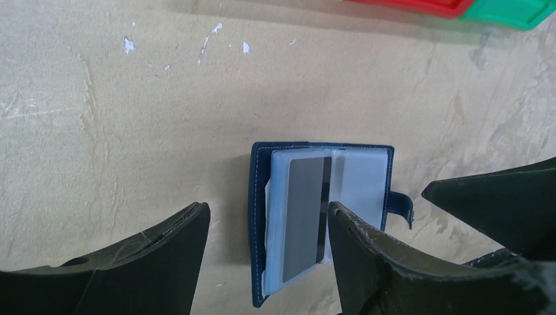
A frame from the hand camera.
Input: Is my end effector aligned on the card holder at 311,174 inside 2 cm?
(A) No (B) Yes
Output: (A) No
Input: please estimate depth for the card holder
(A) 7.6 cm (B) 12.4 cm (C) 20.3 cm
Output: (C) 20.3 cm
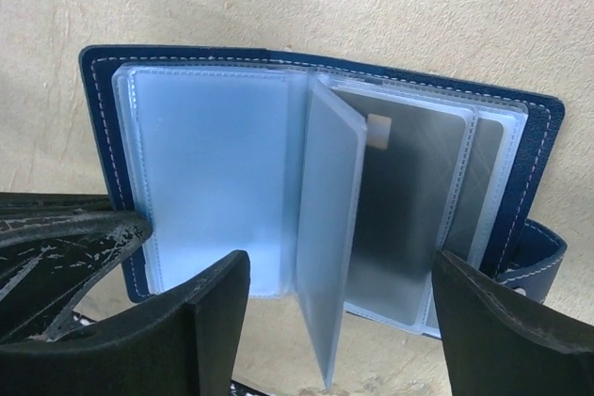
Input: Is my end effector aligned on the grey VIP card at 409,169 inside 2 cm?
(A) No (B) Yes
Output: (A) No
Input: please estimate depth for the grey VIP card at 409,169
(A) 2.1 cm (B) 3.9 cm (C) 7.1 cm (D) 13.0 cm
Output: (D) 13.0 cm
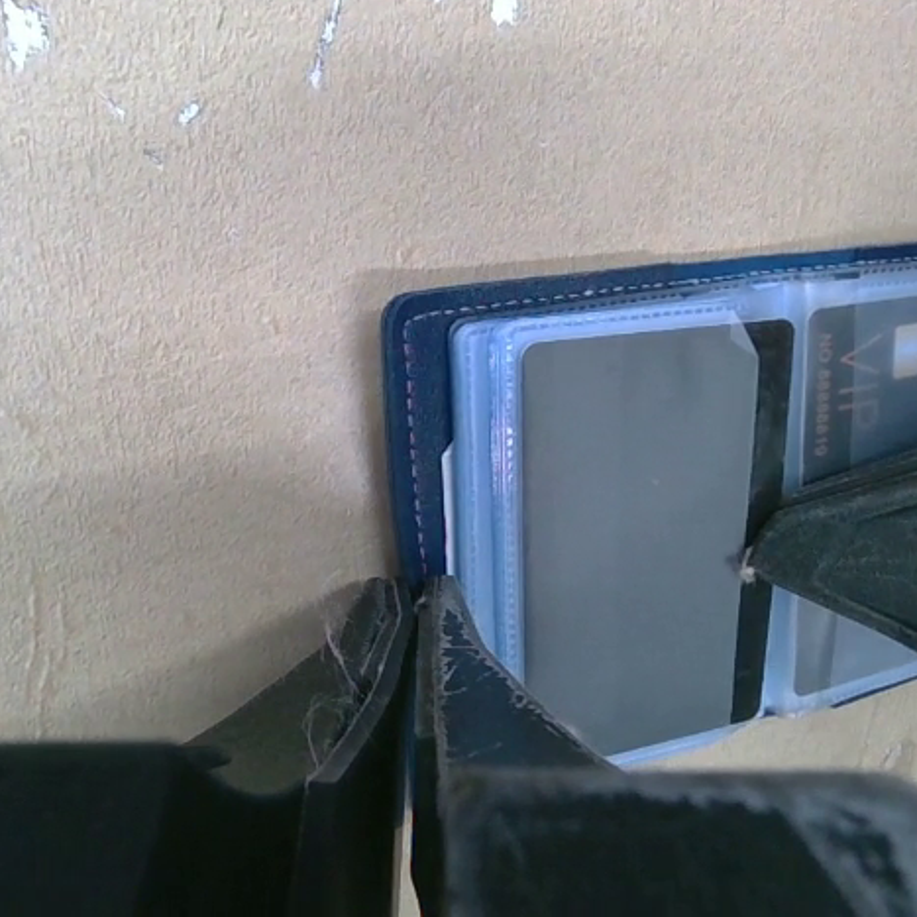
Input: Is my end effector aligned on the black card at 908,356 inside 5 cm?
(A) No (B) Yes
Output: (A) No
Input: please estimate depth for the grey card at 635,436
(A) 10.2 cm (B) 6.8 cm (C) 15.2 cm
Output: (C) 15.2 cm
